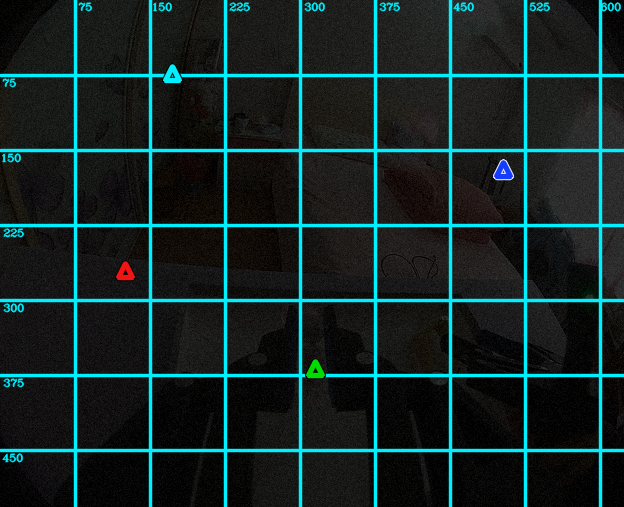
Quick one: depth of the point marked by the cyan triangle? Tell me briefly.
Estimated at 43 in.

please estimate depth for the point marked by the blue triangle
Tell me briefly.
74 in or so.

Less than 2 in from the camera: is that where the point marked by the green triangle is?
nope

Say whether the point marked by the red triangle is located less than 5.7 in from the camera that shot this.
nope

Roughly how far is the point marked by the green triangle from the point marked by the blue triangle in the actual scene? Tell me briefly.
Roughly 115 in.

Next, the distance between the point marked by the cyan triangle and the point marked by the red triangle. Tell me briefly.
Best guess: 68 in.

